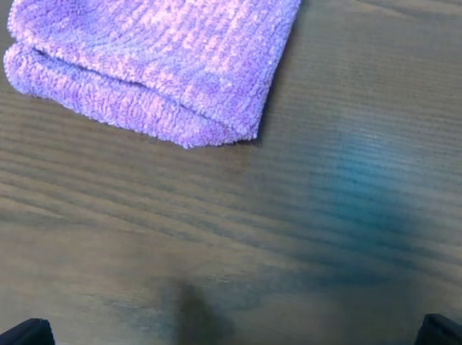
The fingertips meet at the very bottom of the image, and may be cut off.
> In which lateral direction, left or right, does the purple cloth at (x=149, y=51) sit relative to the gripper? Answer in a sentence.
Pretty sure it's left.
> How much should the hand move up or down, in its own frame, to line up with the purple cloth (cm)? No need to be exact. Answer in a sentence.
That's 5 cm up, gripper frame.
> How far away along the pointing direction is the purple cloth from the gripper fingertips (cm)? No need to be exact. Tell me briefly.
Roughly 16 cm.
